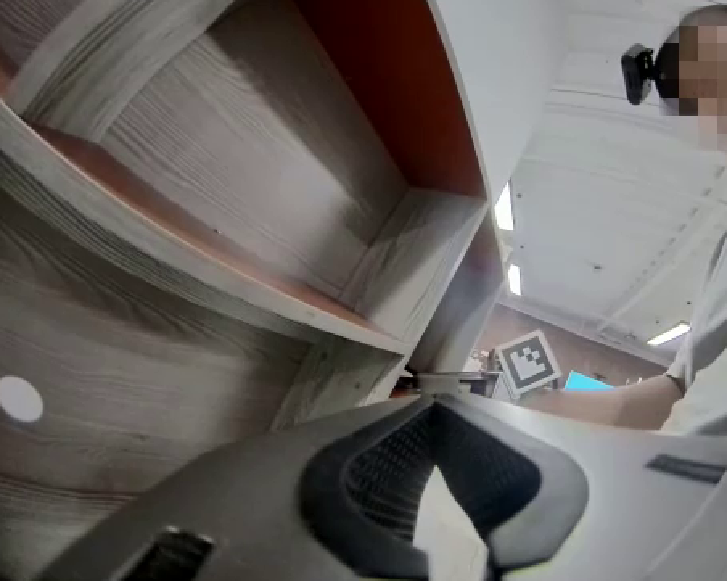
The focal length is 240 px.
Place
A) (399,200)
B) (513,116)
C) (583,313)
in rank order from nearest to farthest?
(399,200) → (513,116) → (583,313)

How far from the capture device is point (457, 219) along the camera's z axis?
0.914ft

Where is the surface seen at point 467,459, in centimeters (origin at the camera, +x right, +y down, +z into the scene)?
(3.6, 6.5, 7.5)

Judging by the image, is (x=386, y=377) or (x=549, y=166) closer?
(x=386, y=377)

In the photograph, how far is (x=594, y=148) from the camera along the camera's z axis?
1.109 meters

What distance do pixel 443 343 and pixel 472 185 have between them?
0.332 meters

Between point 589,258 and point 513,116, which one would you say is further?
point 589,258

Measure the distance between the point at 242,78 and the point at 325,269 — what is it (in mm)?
218

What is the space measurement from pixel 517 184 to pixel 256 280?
2679 millimetres

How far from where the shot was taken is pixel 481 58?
31.9 centimetres

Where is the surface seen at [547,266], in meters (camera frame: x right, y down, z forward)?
(2.645, -0.333, 2.856)

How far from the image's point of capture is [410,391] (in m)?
0.322

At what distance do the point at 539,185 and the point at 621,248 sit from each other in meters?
1.203

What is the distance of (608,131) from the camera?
36.14 inches

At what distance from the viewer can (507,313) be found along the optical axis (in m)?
4.552

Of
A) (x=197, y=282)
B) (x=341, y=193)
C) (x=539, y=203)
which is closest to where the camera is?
(x=197, y=282)

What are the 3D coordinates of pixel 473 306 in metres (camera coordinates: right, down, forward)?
(0.229, 0.036, 0.473)

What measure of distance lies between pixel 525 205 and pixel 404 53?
2.764m

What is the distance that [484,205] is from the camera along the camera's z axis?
26.6cm

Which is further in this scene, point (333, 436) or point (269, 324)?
point (269, 324)

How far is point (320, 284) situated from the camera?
0.308 meters

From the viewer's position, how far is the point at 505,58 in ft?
1.202

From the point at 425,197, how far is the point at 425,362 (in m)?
0.335
